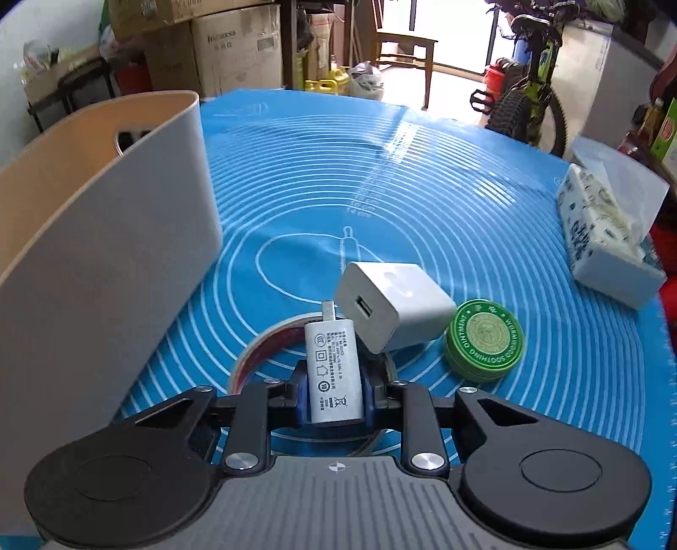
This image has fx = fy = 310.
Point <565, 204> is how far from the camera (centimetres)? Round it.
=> 24 centimetres
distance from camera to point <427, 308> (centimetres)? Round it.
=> 15 centimetres
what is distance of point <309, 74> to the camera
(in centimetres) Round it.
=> 114 centimetres
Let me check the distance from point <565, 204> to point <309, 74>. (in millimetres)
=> 1318 millimetres
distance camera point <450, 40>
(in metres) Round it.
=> 1.95 metres
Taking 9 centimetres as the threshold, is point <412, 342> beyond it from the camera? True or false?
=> true
